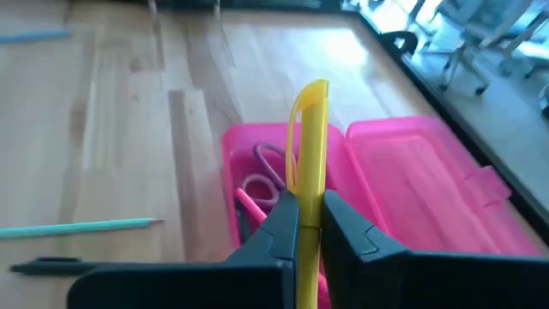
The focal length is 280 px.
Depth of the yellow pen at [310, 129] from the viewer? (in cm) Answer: 9.9 cm.
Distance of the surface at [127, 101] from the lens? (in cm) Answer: 33.2 cm.
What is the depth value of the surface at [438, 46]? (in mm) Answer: 2314 mm.
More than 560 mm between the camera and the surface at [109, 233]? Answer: No.
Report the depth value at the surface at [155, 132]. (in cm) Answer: 31.4 cm.
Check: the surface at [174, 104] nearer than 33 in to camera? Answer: Yes.
